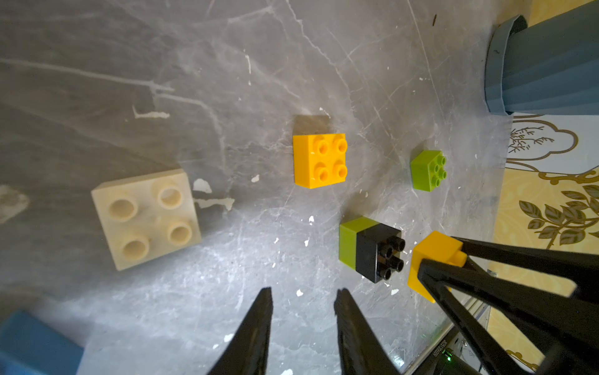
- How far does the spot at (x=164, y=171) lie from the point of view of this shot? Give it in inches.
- About 4.0in.
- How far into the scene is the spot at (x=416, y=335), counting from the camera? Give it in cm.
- About 30.4cm.
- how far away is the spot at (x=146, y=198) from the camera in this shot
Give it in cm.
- About 8.4cm.
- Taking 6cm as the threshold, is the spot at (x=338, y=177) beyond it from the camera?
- Yes.
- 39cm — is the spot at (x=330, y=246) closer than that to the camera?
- Yes.
